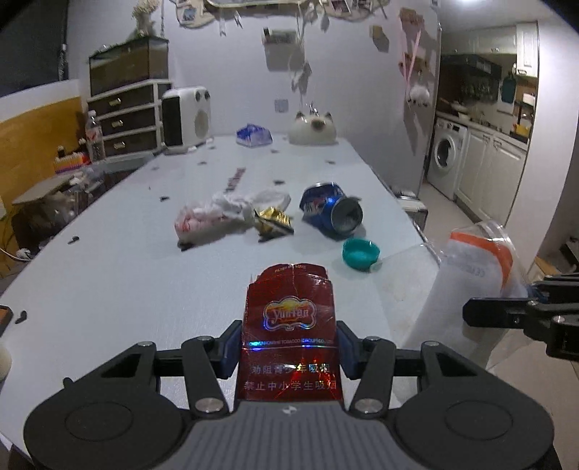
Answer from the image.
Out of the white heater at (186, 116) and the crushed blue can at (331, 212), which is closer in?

crushed blue can

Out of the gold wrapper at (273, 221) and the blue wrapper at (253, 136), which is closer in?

gold wrapper

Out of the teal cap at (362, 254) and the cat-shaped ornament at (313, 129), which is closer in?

teal cap

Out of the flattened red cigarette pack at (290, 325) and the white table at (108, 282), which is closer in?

flattened red cigarette pack

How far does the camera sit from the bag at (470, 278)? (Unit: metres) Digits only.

0.15

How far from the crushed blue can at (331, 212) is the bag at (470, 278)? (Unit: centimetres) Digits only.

25

